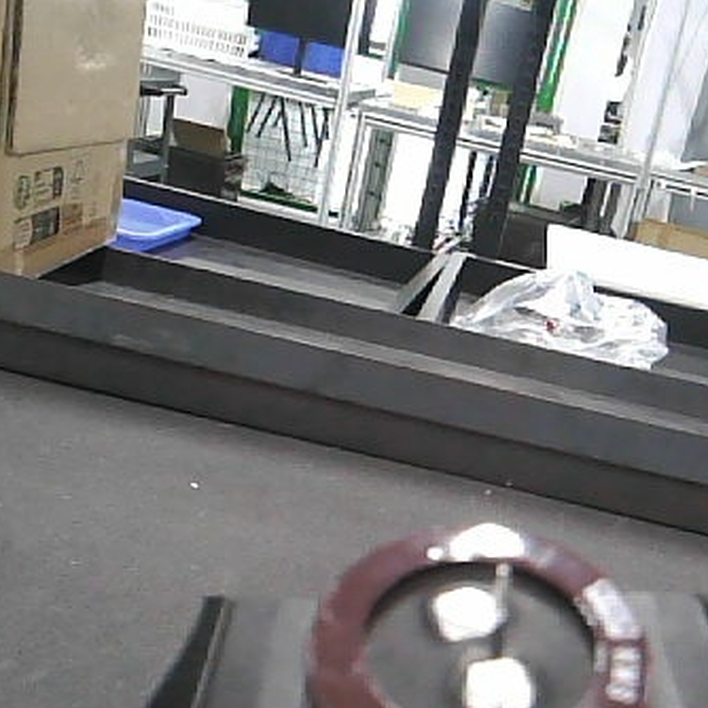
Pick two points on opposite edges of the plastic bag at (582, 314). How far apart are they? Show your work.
Real size ≈ 26.4 cm
Edges: (488, 293), (664, 333)
Size in the image = √((664 - 488)² + (333 - 293)²) = 180 px
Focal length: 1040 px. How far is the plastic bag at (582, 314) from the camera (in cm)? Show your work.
Distance from the camera = focal length × real size / size in the image = 1040 × 26.4 / 180 = 152.5 cm
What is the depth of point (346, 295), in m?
1.563
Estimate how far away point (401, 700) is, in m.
0.086
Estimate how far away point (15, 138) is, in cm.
78.9
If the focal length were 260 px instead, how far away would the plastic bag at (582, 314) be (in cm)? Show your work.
Distance from the camera = focal length × real size / size in the image = 260 × 26.4 / 180 = 38.1 cm
